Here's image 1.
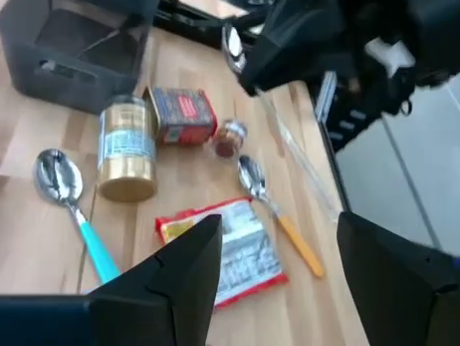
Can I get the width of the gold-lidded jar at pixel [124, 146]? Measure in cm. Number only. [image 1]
5.6

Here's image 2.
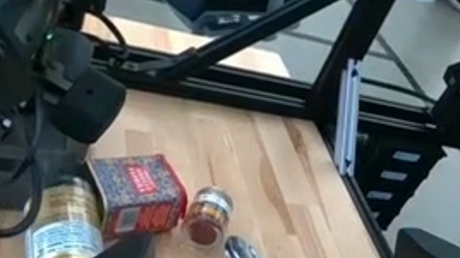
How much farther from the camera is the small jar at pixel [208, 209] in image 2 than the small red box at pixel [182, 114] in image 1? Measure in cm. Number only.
11.8

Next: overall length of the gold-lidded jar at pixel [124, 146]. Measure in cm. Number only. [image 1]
11.5

